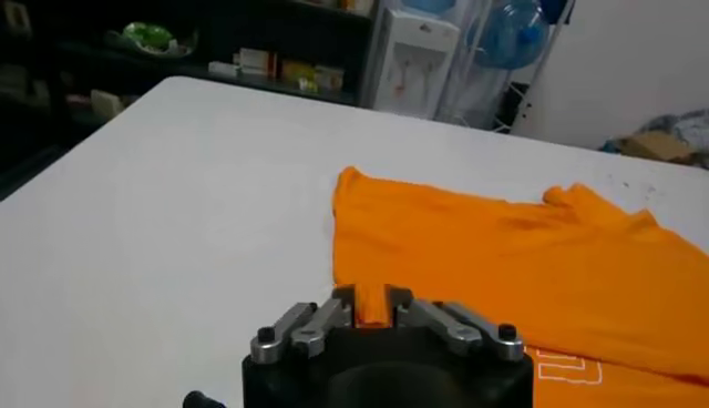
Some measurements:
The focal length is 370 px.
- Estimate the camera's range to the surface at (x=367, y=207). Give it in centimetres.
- 43 cm
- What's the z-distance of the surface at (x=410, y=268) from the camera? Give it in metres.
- 0.36 m
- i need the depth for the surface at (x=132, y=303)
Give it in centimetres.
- 28 cm
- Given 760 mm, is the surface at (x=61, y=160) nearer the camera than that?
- yes
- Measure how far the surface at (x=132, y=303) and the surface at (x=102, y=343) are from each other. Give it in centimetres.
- 4 cm
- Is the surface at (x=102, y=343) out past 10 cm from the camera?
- yes
